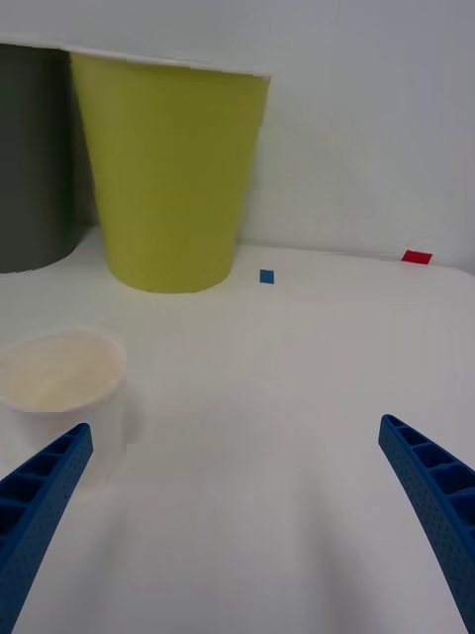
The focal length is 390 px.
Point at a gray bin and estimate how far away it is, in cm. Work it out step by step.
Location: (37, 214)
Edges: (38, 49), (38, 267)
Size in pixels = 267 - 49 = 218 px
Real size ~ 22.4 cm
Depth = focal length * real size / size in pixels = 390 * 22.4 / 218 = 40.1 cm
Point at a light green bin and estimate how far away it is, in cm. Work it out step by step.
Location: (172, 170)
Edges: (143, 288), (170, 66)
Size in pixels = sqrt((170 - 143)**2 + (288 - 66)**2) = 224 px
Real size ~ 22.4 cm
Depth = focal length * real size / size in pixels = 390 * 22.4 / 224 = 39.0 cm
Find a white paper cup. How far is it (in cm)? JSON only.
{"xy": [40, 390], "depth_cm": 22.8}
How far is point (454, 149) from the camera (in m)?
0.518
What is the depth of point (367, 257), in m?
0.608
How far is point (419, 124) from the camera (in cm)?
50.2
